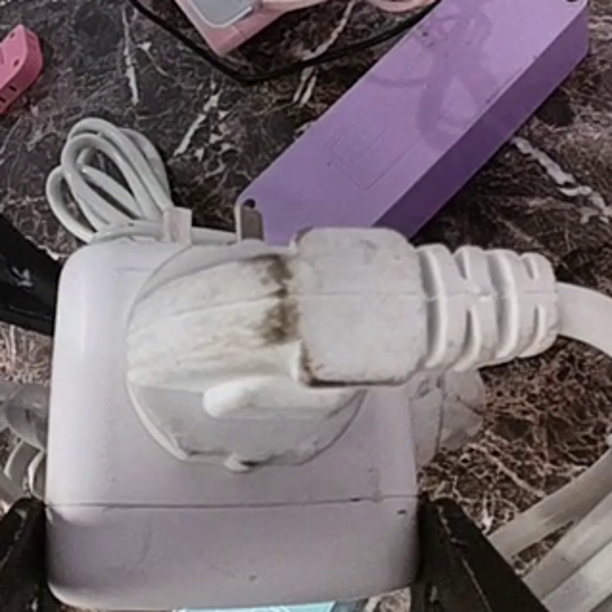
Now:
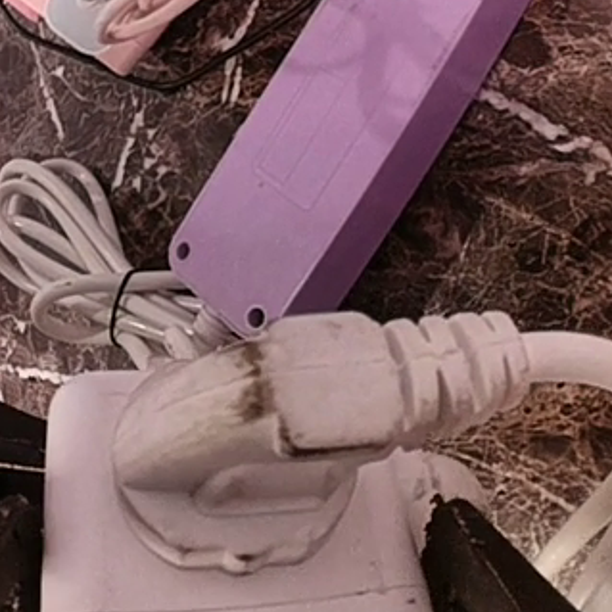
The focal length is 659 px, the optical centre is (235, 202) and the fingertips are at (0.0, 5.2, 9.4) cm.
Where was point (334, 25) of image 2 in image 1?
[413, 55]
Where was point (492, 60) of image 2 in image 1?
[528, 114]
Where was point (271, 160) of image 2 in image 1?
[340, 146]
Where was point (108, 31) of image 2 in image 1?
[262, 2]
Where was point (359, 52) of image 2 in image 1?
[427, 80]
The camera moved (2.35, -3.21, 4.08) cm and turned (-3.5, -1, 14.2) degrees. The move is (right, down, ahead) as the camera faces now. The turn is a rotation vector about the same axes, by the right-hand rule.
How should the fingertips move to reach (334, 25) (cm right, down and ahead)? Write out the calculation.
Same point in image 1: (413, 55)
Lens distortion: too large to triangulate
Depth by eye ≈ 19.7 cm
Right of the camera ≈ 3.1 cm
Down from the camera ≈ -5.5 cm
Offset = (right, down, depth) - fingertips = (3.1, -5.5, 19.7) - (0.0, 5.2, 9.4) = (3.1, -10.7, 10.3) cm
If I closed now, would that point be between the fingertips? no
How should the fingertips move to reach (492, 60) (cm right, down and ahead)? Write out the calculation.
Same point in image 1: (528, 114)
Lens distortion: too large to triangulate
Depth by eye ≈ 19.2 cm
Right of the camera ≈ 8.0 cm
Down from the camera ≈ -4.4 cm
Offset = (right, down, depth) - fingertips = (8.0, -4.4, 19.2) - (0.0, 5.2, 9.4) = (8.0, -9.6, 9.8) cm
If I closed now, would that point be between the fingertips? no
